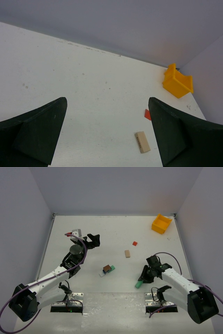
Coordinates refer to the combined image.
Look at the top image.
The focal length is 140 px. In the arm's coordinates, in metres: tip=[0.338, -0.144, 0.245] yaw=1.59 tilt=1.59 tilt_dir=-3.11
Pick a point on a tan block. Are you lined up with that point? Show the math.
Tan block: pixel (142, 141)
Going straight down, the gripper lands at: (63, 160)
Offset right in the image ≈ 0.220 m
Offset up in the image ≈ 0.073 m
Image right, in the arm's axes = (cos(yaw), sin(yaw)) = (cos(1.59), sin(1.59)) = (-0.019, 1.000)
Image up, in the arm's axes = (-sin(yaw), cos(yaw)) = (-1.000, -0.019)
Move = offset right × image right + offset up × image up = 0.220 × (-0.019, 1.000) + 0.073 × (-1.000, -0.019) = (-0.077, 0.219) m
New position = tip + move = (0.338, -0.144) + (-0.077, 0.219) = (0.261, 0.075) m
Distance to move = √((-0.077)² + 0.219²) = 0.232 m
Lined up (within 0.02 m)? 0.232 ≥ 0.02, so no
